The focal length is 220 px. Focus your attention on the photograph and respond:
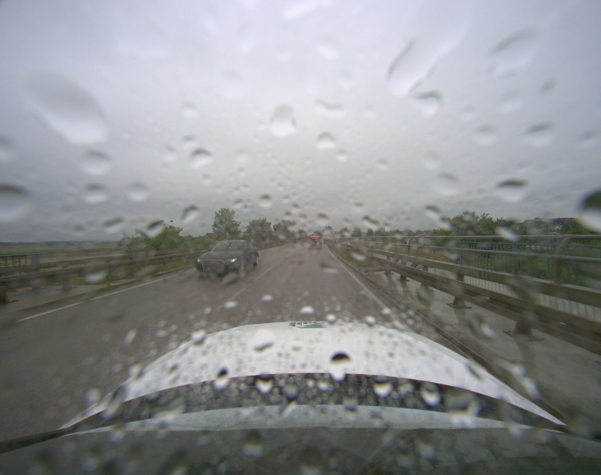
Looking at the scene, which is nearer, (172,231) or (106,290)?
(106,290)

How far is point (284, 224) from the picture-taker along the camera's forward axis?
5760 cm

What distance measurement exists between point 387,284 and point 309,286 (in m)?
2.40

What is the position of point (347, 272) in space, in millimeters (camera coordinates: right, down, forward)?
(1896, 1571, 9940)

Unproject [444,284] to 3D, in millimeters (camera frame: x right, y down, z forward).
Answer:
(2825, 964, 4542)

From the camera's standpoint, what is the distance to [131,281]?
7.78 m

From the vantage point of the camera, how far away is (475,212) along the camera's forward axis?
1758 inches

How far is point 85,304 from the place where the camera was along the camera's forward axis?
209 inches

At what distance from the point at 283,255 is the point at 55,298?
14.5 metres

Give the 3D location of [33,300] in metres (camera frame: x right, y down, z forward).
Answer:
(-6.42, 1.51, 5.34)

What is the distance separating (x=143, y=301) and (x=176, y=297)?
0.70 m

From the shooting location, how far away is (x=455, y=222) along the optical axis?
44.8 metres

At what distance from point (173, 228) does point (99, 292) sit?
12.4 metres

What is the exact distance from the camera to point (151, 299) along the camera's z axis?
5721 mm

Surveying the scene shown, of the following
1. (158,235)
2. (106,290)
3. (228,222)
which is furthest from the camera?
(228,222)

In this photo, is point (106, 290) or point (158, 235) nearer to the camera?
point (106, 290)

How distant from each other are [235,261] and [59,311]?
520cm

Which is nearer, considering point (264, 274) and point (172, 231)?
point (264, 274)

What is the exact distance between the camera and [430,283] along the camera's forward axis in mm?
4947

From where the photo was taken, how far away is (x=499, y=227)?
3300cm

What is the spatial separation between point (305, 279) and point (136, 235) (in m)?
13.9

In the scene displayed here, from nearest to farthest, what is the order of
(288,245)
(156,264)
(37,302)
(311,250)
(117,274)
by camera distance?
(37,302) < (117,274) < (156,264) < (311,250) < (288,245)

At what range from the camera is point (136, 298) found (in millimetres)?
5831
